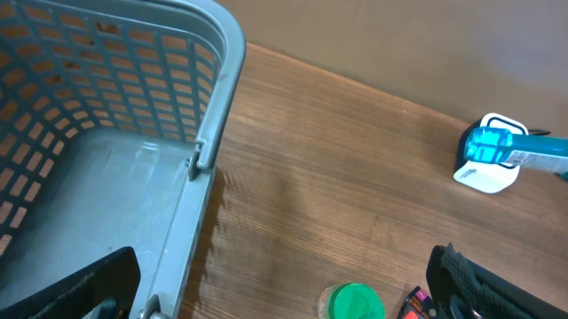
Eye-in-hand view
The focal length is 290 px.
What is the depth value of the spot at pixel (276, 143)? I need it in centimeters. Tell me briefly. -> I'd estimate 53.4 cm.
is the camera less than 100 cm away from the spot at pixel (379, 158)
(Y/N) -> Y.
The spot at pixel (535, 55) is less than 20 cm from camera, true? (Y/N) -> N.
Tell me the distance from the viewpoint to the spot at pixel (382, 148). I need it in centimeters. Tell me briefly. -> About 56.2 cm.
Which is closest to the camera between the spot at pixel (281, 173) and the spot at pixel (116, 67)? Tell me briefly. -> It looks like the spot at pixel (116, 67) is nearer.
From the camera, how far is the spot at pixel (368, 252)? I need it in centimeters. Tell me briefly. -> About 47.0 cm.
